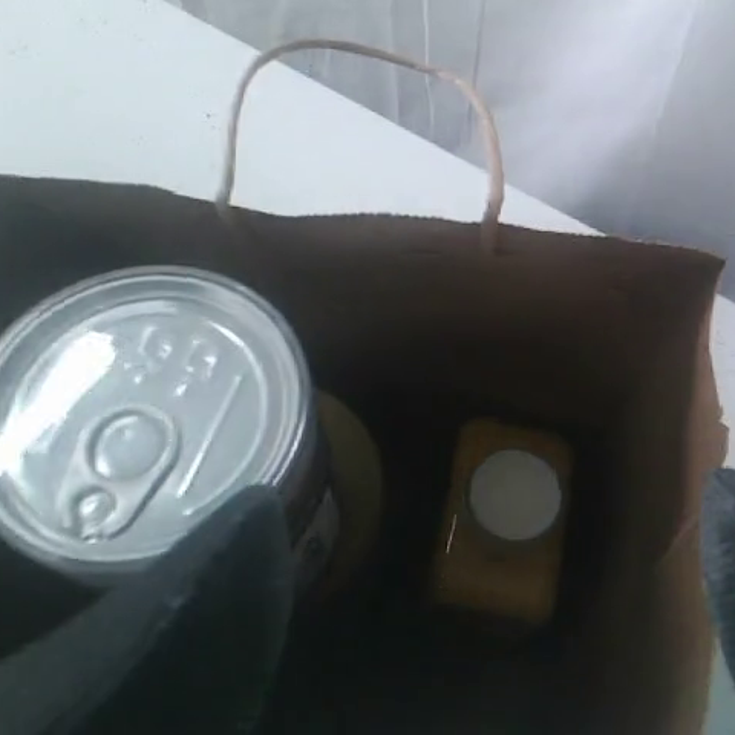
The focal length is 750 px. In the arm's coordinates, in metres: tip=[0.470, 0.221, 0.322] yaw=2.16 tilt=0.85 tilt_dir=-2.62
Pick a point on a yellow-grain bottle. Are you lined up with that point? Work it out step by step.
Yellow-grain bottle: at (489, 574)
Spot straight below the gripper: (424, 685)
Gap right in the picture ≈ 0.020 m
Gap up in the picture ≈ 0.030 m
Picture right, in the arm's axes = (cos(yaw), sin(yaw)) = (cos(2.16), sin(2.16)) = (-0.556, 0.831)
Picture up, in the arm's axes = (-sin(yaw), cos(yaw)) = (-0.831, -0.556)
Move = gap right · picture right + gap up · picture up = 0.020 · (-0.556, 0.831) + 0.030 · (-0.831, -0.556) = (-0.036, 0.000) m
New position = tip + move = (0.470, 0.221) + (-0.036, 0.000) = (0.434, 0.221) m
Distance to move = √((-0.036)² + 0.000²) = 0.036 m
Lined up (within 0.02 m)? 0.036 ≥ 0.02, so no
